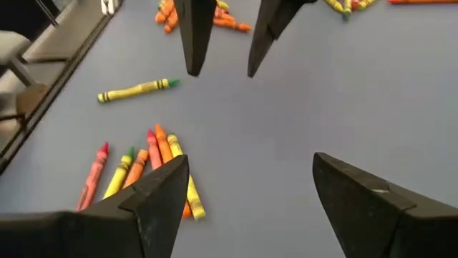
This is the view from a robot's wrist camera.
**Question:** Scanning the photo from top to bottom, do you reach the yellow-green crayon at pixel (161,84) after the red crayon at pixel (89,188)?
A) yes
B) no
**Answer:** B

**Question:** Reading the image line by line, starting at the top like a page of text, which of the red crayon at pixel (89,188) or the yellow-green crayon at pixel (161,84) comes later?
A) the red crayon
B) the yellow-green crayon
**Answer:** A

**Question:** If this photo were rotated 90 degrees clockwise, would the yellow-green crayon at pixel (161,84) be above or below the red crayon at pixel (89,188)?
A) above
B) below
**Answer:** B

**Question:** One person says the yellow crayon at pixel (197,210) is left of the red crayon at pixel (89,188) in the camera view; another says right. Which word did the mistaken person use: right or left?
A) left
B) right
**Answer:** A

